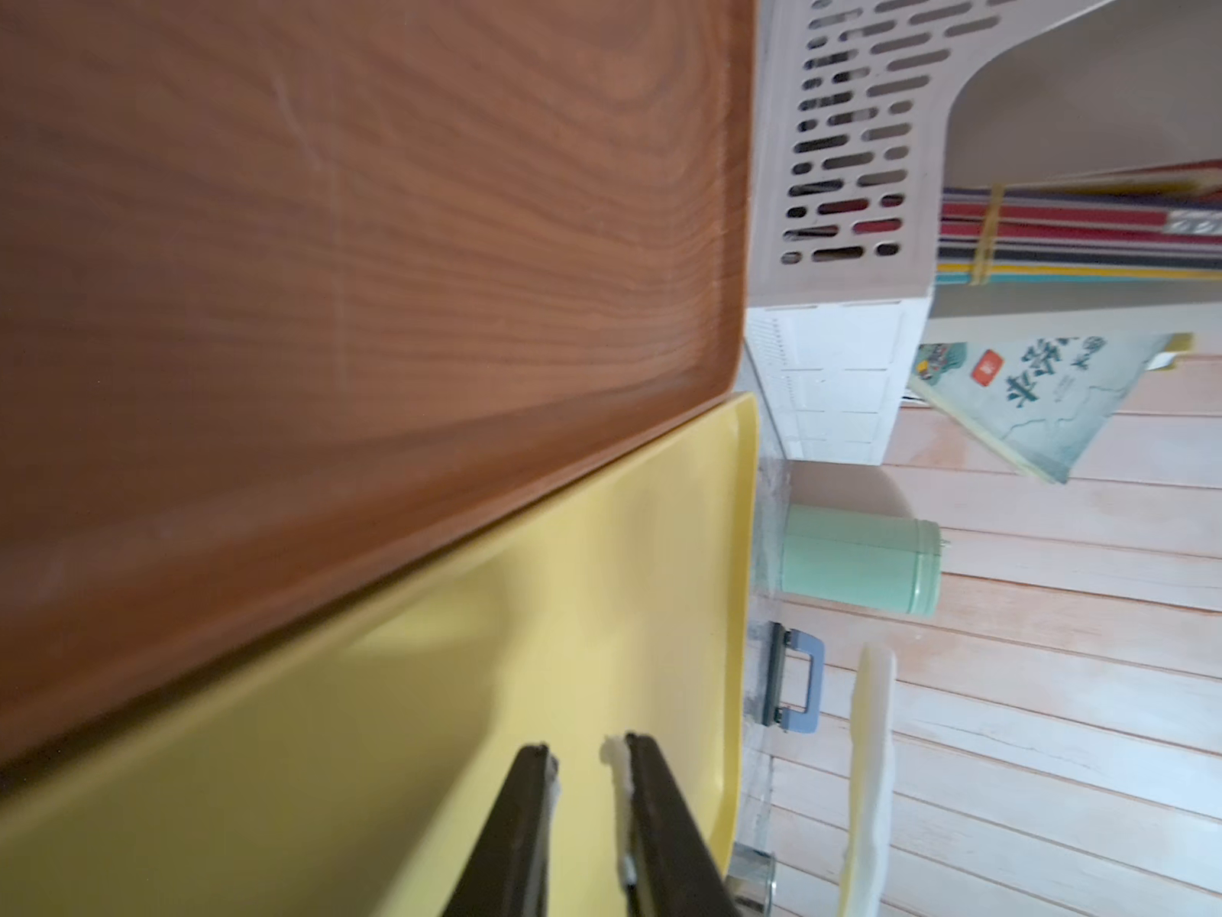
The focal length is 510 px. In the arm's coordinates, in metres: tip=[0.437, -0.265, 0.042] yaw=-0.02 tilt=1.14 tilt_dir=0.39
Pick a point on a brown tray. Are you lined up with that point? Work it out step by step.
Brown tray: pixel (307, 272)
Going straight down, the gripper lands at: (499, 730)
Offset right in the image ≈ -0.040 m
Offset up in the image ≈ 0.075 m
Image right, in the arm's axes = (cos(yaw), sin(yaw)) = (cos(-0.02), sin(-0.02)) = (1.000, -0.020)
Image up, in the arm's axes = (-sin(yaw), cos(yaw)) = (0.020, 1.000)
Move = offset right · image right + offset up · image up = -0.040 · (1.000, -0.020) + 0.075 · (0.020, 1.000) = (-0.038, 0.076) m
Target = tip + move = (0.437, -0.265) + (-0.038, 0.076) = (0.399, -0.189) m
Length of the move = √((-0.038)² + 0.076²) = 0.085 m
Lined up (within 0.02 m)? 0.085 ≥ 0.02, so no
